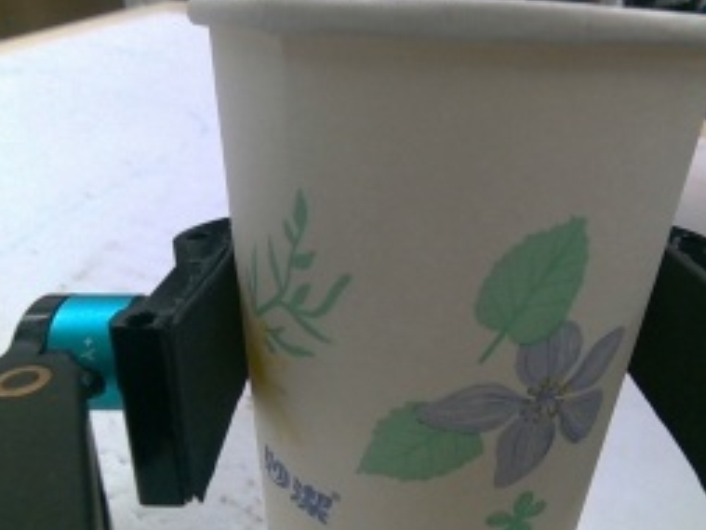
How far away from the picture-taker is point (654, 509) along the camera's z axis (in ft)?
0.60

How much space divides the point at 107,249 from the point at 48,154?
0.10 metres

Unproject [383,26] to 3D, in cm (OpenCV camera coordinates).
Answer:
(0.3, -2.2, 5.6)

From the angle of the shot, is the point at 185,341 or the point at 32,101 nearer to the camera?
the point at 185,341

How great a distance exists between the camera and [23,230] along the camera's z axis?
10.80 inches

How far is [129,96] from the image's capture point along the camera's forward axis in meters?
0.41

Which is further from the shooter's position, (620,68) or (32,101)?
(32,101)

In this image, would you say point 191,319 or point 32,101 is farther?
point 32,101

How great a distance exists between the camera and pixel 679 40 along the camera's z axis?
2.30 inches

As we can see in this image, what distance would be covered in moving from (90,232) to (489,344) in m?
0.25

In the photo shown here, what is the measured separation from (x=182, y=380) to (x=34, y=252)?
0.22 meters

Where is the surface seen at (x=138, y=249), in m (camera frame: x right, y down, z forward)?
(-0.094, -0.007, 0.270)

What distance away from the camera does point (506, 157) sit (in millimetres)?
60

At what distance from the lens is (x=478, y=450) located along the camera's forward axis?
78 mm

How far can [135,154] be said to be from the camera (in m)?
0.34

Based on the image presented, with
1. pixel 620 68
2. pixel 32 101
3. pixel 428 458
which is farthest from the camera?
pixel 32 101

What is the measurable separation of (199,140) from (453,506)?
0.32m

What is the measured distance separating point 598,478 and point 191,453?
0.16 metres

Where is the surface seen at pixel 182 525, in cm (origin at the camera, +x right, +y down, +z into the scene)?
(-4.6, 7.1, 16.9)

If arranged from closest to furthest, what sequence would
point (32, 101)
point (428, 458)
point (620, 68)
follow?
point (620, 68), point (428, 458), point (32, 101)

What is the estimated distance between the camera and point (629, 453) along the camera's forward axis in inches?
7.88

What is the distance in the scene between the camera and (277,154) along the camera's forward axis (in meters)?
0.07
